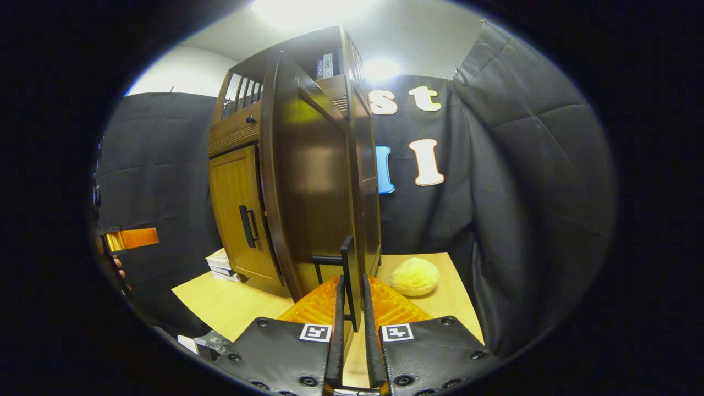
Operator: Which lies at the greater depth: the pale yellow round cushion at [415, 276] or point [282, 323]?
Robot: It would be the pale yellow round cushion at [415, 276].
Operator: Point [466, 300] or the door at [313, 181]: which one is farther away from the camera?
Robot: Point [466, 300] is further away.
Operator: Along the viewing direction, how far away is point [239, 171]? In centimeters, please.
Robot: Around 44.4 cm.
